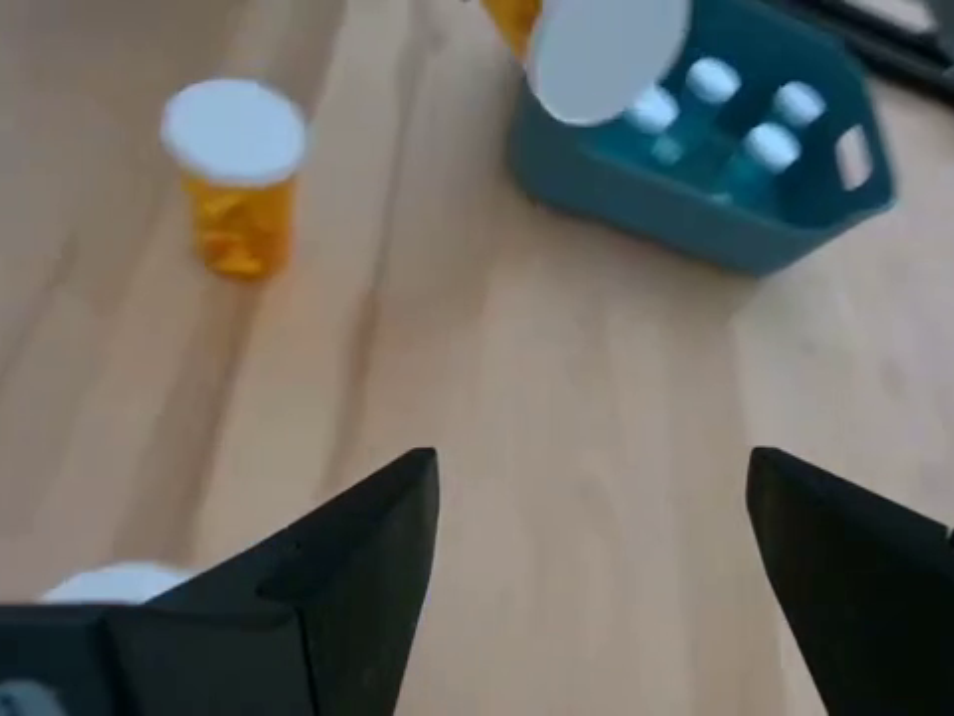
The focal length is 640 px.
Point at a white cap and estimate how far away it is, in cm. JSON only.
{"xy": [233, 128], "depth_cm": 21.8}
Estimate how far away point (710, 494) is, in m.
0.29
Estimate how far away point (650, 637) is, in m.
0.25
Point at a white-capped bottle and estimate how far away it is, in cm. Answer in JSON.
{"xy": [768, 152], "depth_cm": 33.3}
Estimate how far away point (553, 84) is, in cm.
17.5
